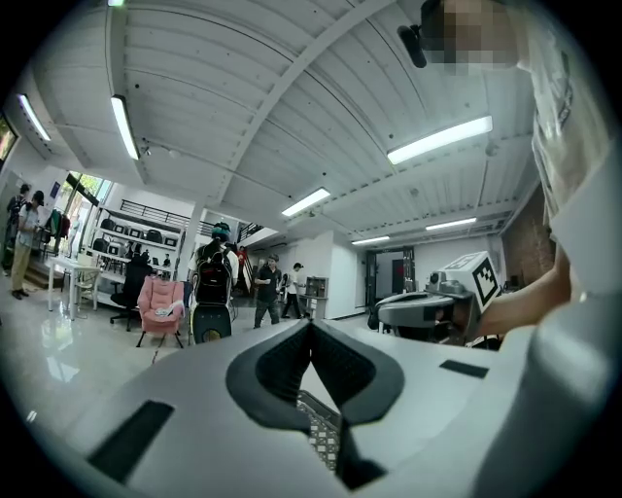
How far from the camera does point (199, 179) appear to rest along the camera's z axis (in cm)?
239.1

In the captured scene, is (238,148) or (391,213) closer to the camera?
(238,148)

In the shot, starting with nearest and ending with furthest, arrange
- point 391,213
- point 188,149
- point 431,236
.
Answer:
point 188,149 < point 391,213 < point 431,236

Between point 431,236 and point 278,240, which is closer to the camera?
point 431,236

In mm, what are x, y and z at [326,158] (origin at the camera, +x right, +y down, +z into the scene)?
(225, -1333, 1936)

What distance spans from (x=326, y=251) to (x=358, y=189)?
2.335m

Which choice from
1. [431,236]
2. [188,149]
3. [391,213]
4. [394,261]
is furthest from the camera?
[394,261]

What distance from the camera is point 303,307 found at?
4233mm

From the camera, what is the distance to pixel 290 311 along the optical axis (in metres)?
4.235

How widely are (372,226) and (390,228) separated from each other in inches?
19.98

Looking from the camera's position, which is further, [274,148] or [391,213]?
[391,213]

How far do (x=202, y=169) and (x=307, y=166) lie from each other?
192.5cm

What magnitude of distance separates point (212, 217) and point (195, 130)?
7.378 meters

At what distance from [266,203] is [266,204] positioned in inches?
2.22

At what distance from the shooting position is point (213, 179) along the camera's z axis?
7.942 feet

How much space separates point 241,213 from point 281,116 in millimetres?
2851

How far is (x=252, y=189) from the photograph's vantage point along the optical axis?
9.170 feet

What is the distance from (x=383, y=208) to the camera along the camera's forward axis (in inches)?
122.10

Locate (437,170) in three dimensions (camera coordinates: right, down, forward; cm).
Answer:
(184.7, -114.3, 158.3)

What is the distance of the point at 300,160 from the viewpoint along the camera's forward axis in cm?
202.1

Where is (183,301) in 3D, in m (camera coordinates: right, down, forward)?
(-1.879, 0.766, 1.696)

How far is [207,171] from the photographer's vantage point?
219.0 cm

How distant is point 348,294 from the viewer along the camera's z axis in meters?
4.655
